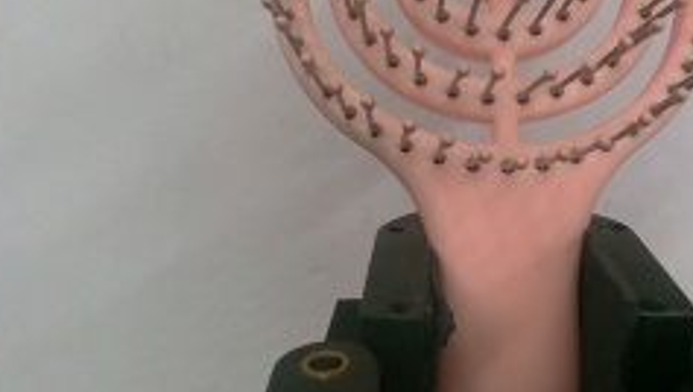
As the crow flies, the hairbrush @ (504, 127) to point (121, 86) is 130 millimeters.
Taking point (516, 33) as the reference, point (97, 130) is farther away by 99 millimeters.
Comparing point (209, 370) and the hairbrush @ (504, 127), the more distant object is point (209, 370).
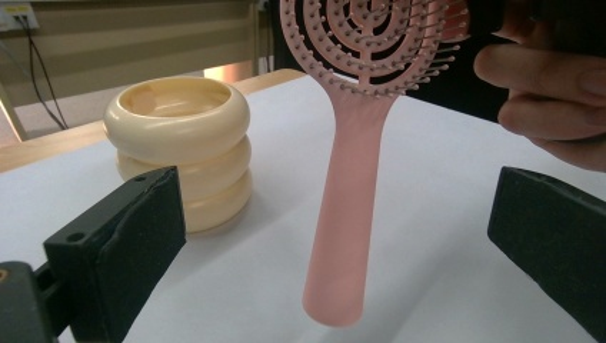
As the crow flies, point (399, 169) to the cup @ (177, 143) is 238 millimeters.
Taking point (550, 67) as the reference, the cup @ (177, 143) is farther away by 67 millimeters.
Comparing point (365, 210) and point (96, 83), the more distant object is point (96, 83).
